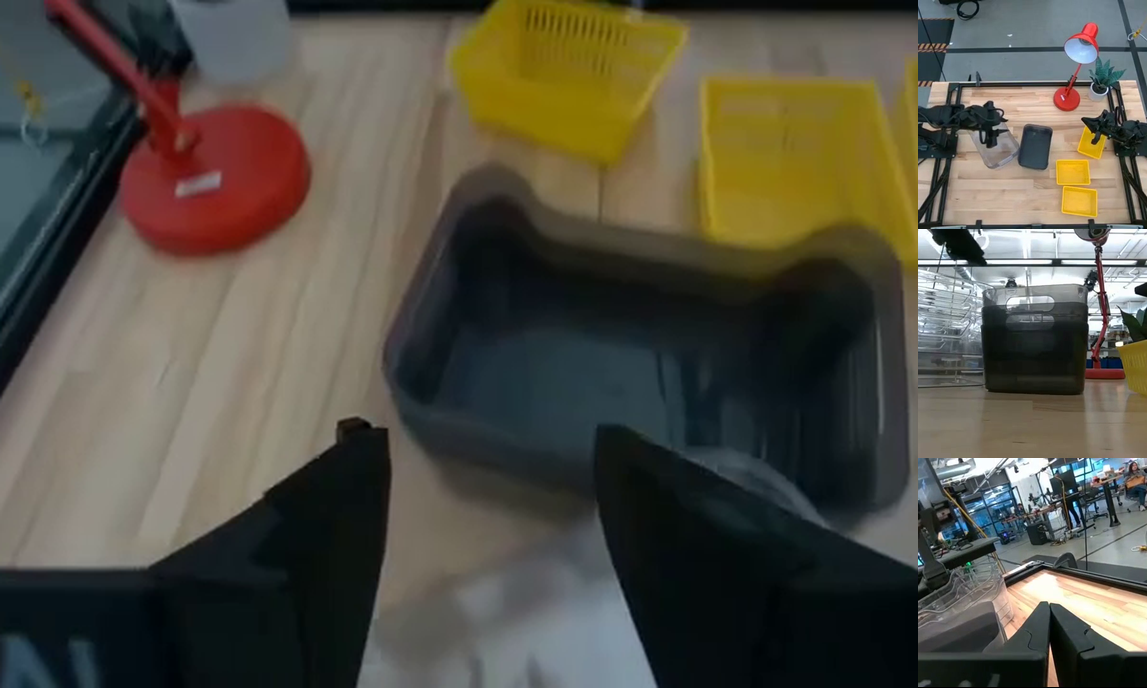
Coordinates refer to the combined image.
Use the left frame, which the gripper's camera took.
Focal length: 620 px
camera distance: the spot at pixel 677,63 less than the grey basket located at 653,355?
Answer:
no
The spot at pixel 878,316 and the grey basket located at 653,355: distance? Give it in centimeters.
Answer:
13.4 centimeters
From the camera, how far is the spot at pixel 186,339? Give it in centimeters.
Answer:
41.9 centimeters
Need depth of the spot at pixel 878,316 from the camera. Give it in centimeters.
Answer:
26.6 centimeters
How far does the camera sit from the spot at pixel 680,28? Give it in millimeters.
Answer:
473 millimeters
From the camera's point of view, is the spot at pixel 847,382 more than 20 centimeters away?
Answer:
yes
